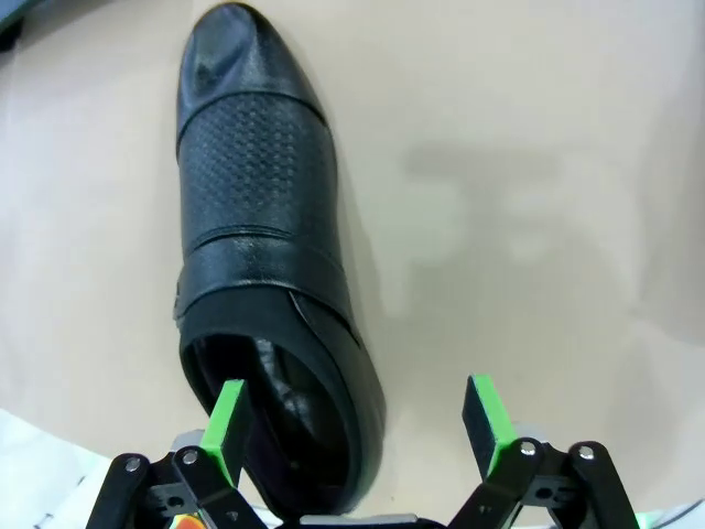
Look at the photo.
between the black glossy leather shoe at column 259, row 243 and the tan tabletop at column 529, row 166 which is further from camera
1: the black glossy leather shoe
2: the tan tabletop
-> 2: the tan tabletop
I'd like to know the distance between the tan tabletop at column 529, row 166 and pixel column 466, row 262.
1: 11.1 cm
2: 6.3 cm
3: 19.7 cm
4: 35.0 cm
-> 2: 6.3 cm
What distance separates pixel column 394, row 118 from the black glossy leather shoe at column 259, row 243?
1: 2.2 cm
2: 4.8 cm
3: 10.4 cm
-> 3: 10.4 cm
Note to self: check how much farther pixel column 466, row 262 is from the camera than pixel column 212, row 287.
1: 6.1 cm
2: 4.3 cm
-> 1: 6.1 cm
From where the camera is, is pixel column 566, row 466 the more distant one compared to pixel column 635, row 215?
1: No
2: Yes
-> 1: No
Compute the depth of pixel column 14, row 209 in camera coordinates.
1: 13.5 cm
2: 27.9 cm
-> 2: 27.9 cm
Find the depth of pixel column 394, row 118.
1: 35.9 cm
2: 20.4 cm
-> 2: 20.4 cm
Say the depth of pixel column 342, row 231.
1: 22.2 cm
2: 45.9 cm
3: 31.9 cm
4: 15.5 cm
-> 1: 22.2 cm
